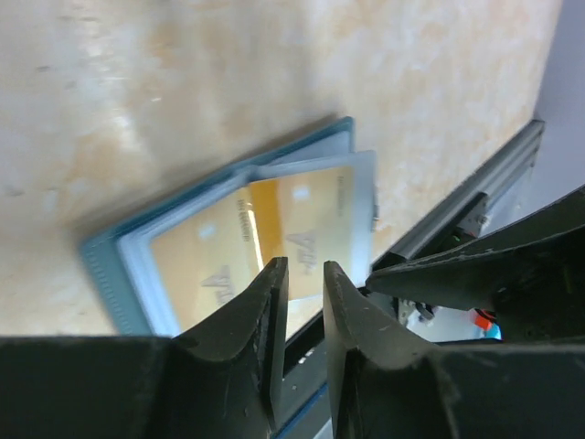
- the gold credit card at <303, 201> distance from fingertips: 6.9 cm
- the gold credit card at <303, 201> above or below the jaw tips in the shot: above
